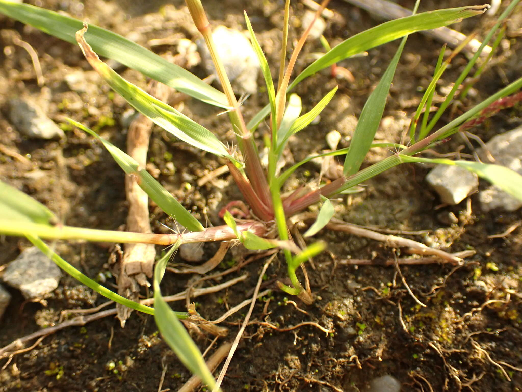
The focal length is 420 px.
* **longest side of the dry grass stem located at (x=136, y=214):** 68 millimeters
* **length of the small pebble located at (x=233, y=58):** 24 millimeters
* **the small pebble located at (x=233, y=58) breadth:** 16 millimeters
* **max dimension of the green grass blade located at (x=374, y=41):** 60 millimeters
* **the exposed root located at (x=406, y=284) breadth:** 1 millimeter
